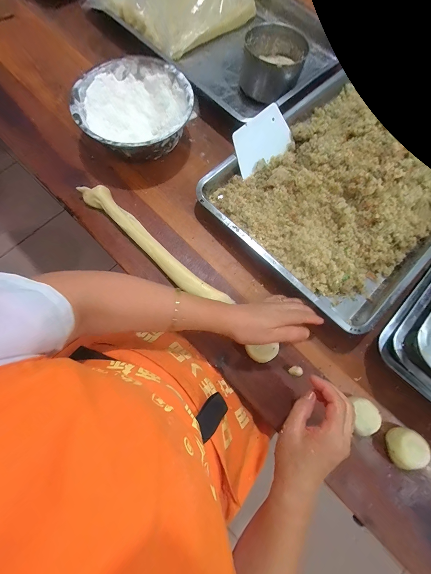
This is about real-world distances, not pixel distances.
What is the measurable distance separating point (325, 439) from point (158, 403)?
194mm

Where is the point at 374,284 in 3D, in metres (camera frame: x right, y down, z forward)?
(0.293, -0.005, 0.443)

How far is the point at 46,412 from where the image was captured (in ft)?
0.474

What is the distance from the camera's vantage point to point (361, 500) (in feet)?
1.173

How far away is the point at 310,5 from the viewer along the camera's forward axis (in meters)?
0.678

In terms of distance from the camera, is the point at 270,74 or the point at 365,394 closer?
the point at 365,394

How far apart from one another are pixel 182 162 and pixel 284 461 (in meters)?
0.557

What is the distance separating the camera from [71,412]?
6.09 inches

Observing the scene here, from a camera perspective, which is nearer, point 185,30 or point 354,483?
point 354,483

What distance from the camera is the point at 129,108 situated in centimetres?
52.3

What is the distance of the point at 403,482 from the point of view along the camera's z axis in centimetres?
36.5

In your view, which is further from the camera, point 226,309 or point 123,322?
point 226,309

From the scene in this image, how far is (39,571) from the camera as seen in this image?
100 millimetres

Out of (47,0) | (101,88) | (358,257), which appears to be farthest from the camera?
(47,0)

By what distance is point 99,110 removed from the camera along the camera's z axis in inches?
19.27

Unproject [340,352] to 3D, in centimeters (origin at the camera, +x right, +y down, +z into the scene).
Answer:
(21.8, 11.5, 42.0)

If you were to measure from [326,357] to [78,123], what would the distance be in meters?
0.611

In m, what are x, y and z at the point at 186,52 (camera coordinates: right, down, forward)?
(-0.070, -0.569, 0.583)

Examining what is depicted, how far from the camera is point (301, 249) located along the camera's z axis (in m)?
0.435

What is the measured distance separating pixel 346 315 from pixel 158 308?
322mm

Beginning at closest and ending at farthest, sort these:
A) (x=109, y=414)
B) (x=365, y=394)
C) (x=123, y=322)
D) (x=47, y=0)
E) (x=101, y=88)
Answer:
1. (x=109, y=414)
2. (x=123, y=322)
3. (x=365, y=394)
4. (x=101, y=88)
5. (x=47, y=0)

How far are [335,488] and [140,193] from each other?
611 millimetres

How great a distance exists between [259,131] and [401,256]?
359 millimetres
